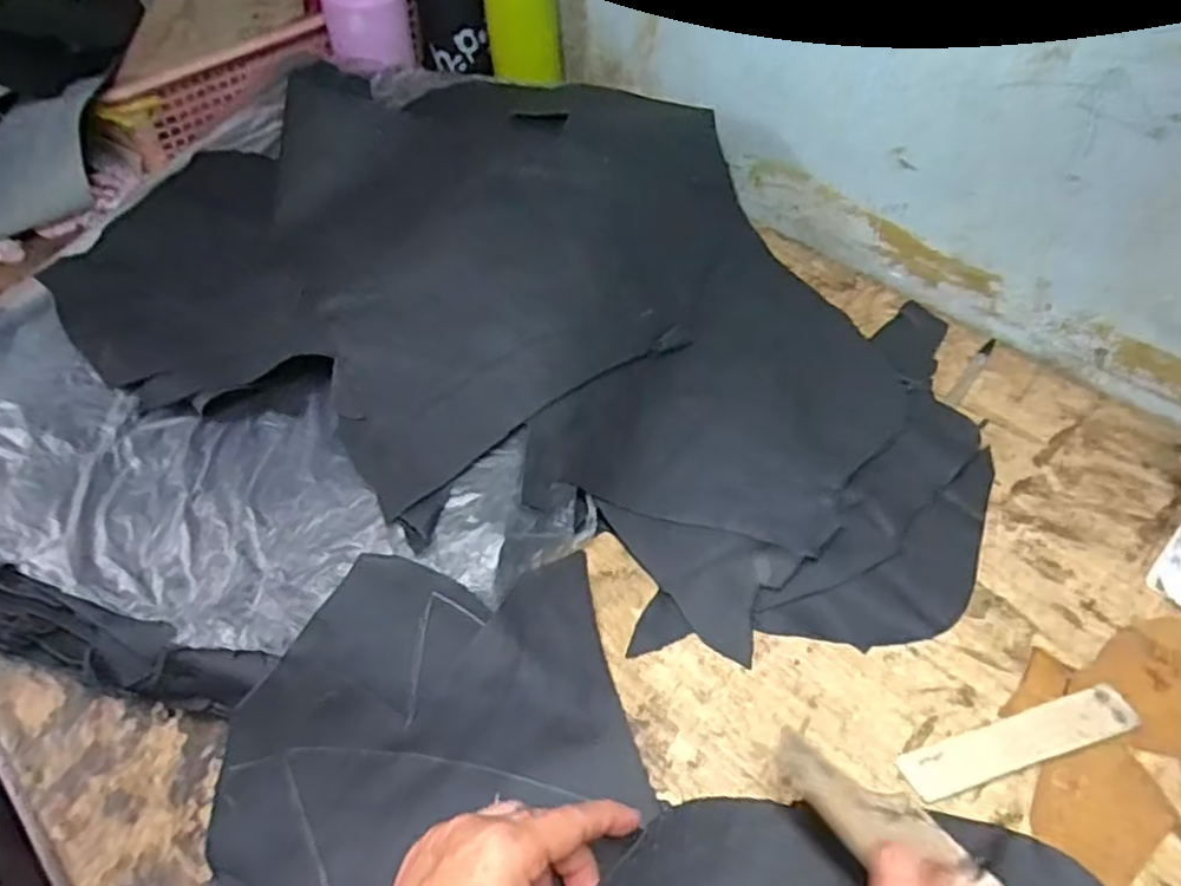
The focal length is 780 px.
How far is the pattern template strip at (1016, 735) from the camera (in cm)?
38.6
